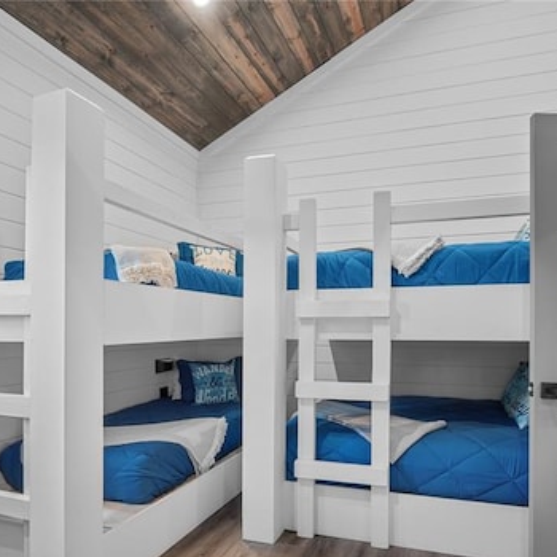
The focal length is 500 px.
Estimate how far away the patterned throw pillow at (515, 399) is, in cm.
283.2
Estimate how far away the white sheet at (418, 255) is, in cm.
227.9
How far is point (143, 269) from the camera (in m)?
2.184
